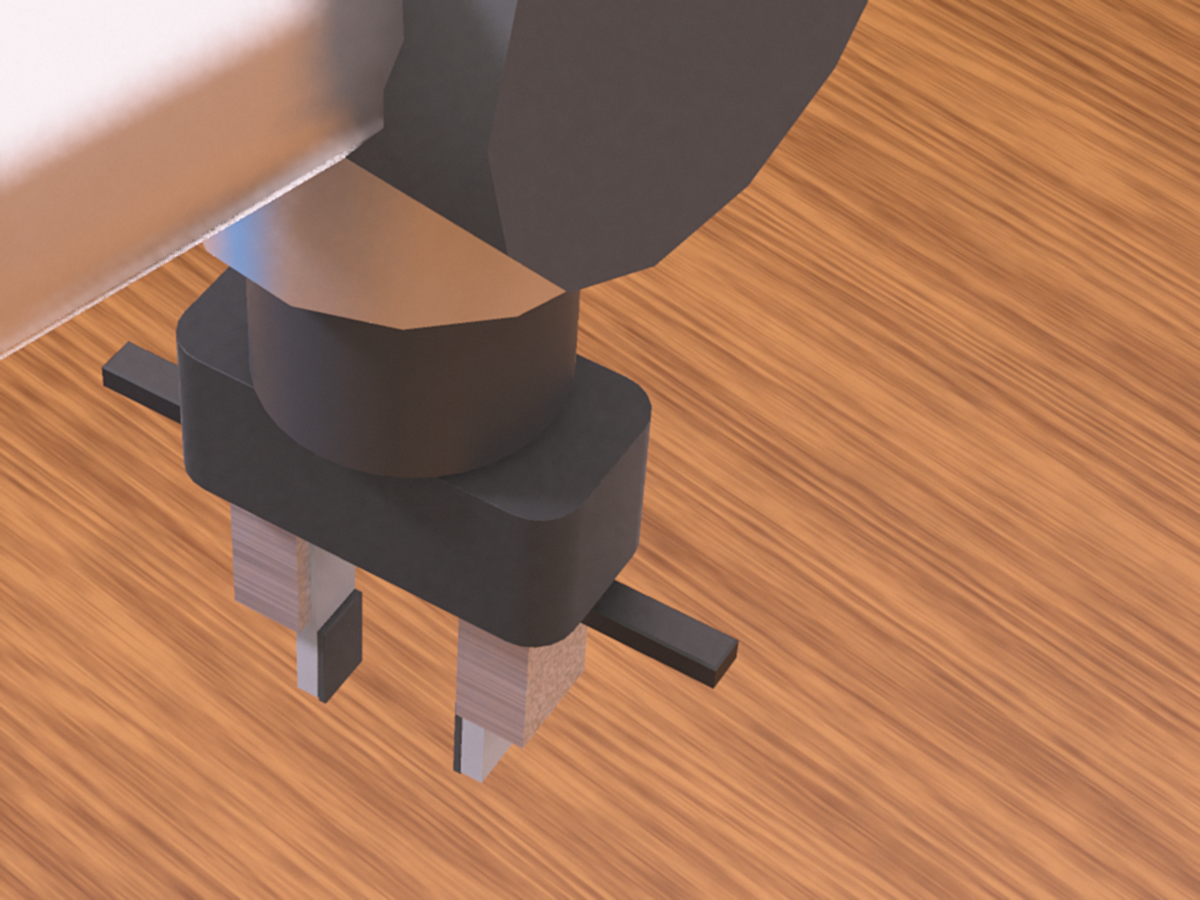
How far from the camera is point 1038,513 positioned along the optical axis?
1953 mm

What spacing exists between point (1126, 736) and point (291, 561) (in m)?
1.299

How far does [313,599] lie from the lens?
0.612m

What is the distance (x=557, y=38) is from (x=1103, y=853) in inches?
55.88

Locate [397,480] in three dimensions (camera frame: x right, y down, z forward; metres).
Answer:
(-0.034, 0.005, 0.551)

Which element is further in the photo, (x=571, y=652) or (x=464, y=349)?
(x=571, y=652)

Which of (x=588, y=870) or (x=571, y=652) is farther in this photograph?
(x=588, y=870)

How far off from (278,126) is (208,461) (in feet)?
0.576

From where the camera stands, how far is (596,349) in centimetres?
202.6

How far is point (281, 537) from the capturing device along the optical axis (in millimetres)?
596

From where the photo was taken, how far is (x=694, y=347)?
2032 millimetres

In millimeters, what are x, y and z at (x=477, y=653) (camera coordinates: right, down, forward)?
(-22, 37, 586)

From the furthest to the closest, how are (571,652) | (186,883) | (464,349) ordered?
(186,883) > (571,652) > (464,349)

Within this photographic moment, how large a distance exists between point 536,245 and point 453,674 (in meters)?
1.409

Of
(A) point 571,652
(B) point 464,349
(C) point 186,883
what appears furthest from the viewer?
(C) point 186,883

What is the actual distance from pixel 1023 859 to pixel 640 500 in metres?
1.249

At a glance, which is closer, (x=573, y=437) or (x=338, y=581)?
(x=573, y=437)

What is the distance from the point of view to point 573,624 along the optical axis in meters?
0.566

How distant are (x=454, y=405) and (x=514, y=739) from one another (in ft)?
0.303

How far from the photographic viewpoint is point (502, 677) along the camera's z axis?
0.587 m

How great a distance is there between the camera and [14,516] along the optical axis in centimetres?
190.7

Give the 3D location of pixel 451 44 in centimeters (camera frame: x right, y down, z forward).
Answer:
(-1.9, -5.2, 41.8)

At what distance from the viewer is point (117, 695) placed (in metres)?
1.821
